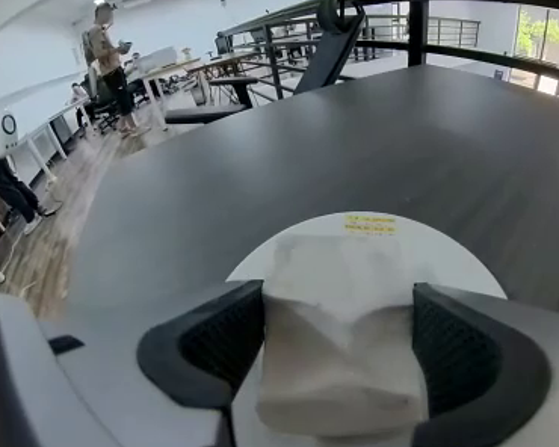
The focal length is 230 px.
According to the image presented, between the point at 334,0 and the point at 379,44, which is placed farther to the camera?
the point at 379,44

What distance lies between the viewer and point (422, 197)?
0.161 meters

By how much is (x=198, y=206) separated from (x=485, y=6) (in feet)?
27.863

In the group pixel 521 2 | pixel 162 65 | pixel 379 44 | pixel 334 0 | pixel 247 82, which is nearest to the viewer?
pixel 521 2

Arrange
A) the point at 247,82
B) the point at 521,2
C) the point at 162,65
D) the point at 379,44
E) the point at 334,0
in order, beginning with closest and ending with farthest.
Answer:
the point at 521,2, the point at 334,0, the point at 379,44, the point at 247,82, the point at 162,65

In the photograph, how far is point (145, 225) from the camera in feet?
0.754

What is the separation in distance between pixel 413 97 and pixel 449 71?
0.264m

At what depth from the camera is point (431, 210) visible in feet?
0.492

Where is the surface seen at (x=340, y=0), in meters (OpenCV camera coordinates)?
(0.156, -0.720, 0.509)

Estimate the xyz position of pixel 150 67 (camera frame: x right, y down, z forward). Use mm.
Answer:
(-2019, -2115, 2786)

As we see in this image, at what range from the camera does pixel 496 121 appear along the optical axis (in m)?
0.200

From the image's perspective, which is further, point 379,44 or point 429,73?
point 379,44

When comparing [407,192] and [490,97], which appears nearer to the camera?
[407,192]

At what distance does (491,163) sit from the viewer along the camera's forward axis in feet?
0.521

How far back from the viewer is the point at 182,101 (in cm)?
419.4

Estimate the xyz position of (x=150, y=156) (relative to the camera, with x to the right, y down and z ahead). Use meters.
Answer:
(-0.209, -0.097, 0.347)

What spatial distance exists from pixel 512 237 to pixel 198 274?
0.230m

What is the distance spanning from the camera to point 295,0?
5.010 metres

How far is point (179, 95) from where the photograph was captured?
15.498 feet

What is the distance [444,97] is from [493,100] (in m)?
0.093

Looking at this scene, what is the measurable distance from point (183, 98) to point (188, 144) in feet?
16.746

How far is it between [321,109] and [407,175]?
0.207m

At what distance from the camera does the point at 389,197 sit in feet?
0.562
